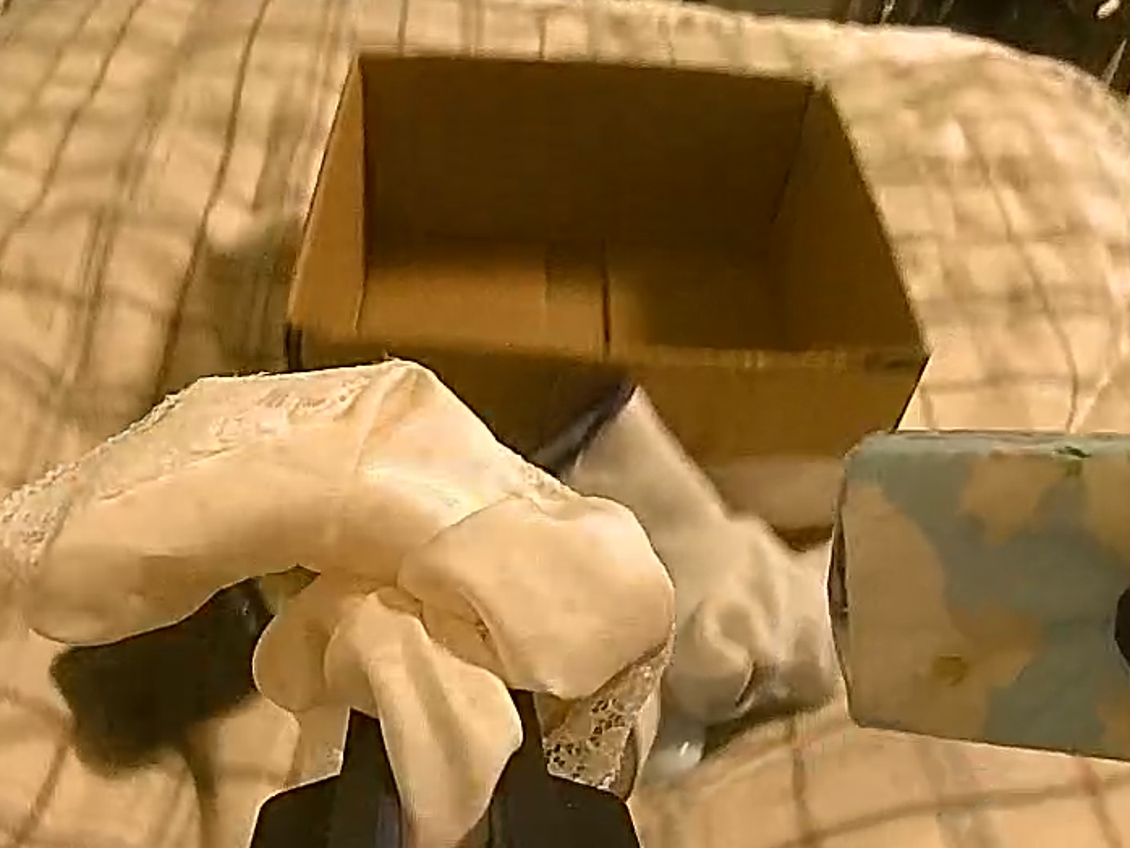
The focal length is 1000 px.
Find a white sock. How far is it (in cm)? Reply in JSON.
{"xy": [730, 578], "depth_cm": 28.3}
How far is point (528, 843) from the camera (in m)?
0.087
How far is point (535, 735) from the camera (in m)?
0.105
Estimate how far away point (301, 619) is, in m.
0.122
